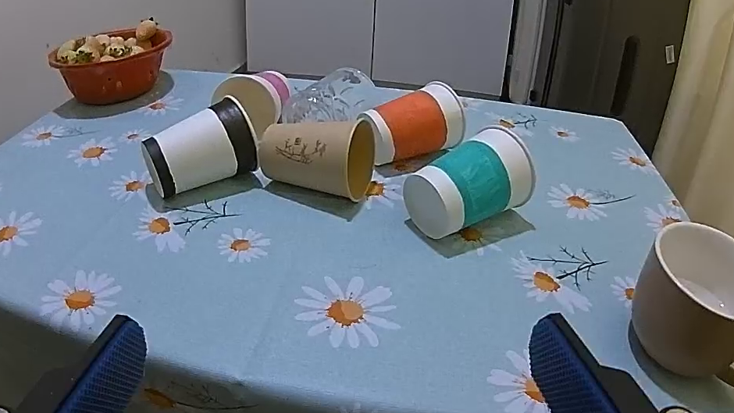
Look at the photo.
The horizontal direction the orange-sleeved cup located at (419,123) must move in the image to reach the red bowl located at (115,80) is left.
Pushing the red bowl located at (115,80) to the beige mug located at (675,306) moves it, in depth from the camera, closer
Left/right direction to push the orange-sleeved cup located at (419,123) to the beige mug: right.
